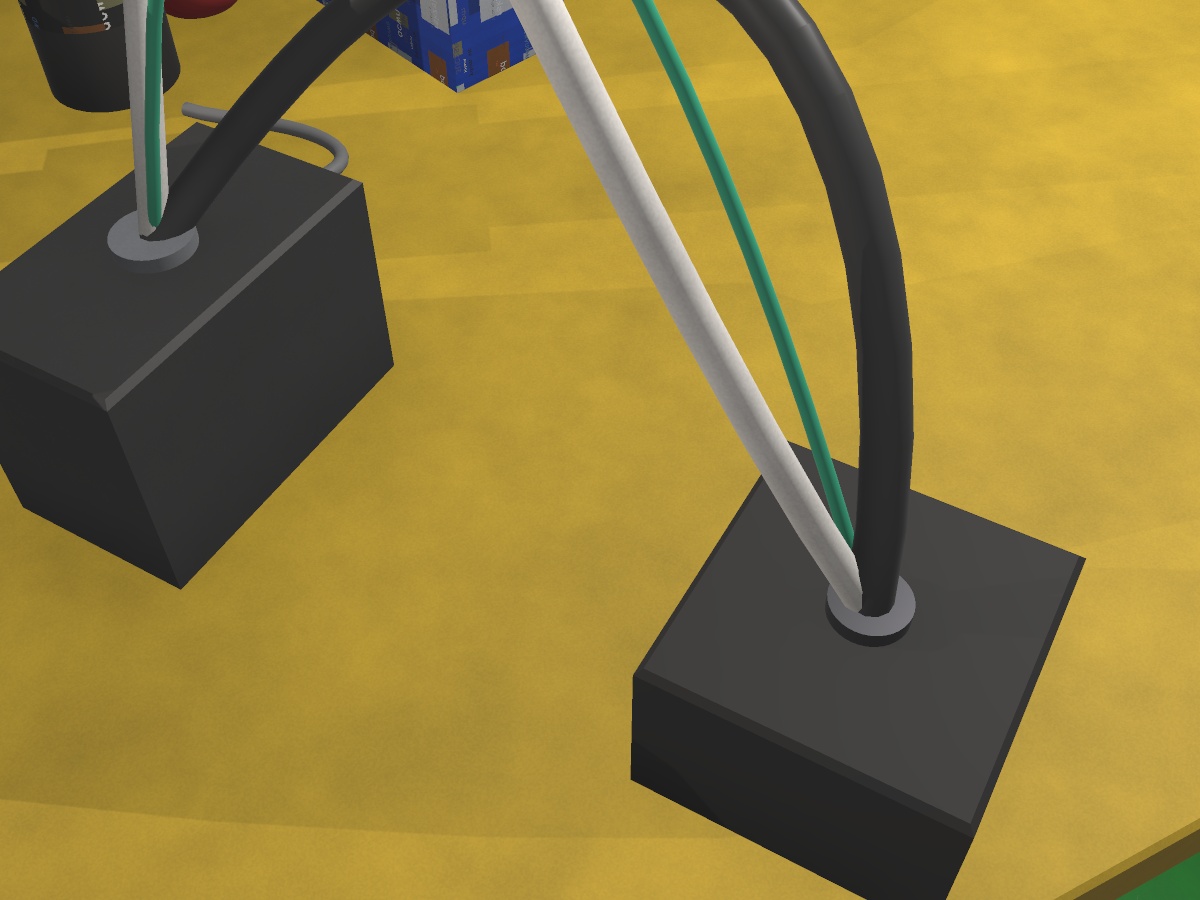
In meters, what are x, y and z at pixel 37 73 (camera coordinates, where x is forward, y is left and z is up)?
(0.627, 0.267, 0.179)

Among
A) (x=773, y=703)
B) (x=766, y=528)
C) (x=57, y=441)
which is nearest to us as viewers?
(x=773, y=703)

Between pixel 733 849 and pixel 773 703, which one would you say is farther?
pixel 733 849

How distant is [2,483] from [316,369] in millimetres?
118

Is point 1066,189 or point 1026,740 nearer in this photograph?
point 1026,740

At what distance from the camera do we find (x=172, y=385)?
15.05 inches

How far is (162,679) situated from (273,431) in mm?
87

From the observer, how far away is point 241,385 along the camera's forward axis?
0.412 m

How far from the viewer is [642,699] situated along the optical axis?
343mm

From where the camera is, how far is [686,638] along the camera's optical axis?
0.342 m

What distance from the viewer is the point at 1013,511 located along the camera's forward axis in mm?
446

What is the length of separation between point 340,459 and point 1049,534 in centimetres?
24.3

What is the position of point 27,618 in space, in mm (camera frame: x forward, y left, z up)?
(419, 182, -53)

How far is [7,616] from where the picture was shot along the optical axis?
420mm

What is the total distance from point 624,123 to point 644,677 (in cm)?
33.2

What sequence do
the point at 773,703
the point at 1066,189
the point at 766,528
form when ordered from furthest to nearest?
the point at 1066,189, the point at 766,528, the point at 773,703

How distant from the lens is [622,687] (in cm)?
40.1

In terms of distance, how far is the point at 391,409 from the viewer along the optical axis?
18.86 inches

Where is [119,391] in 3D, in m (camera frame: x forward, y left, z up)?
(0.365, 0.133, 0.016)

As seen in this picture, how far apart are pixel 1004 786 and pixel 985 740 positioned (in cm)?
6.6

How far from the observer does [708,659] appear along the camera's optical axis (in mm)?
338

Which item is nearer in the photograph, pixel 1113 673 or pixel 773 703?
pixel 773 703

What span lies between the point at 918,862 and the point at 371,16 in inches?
10.36
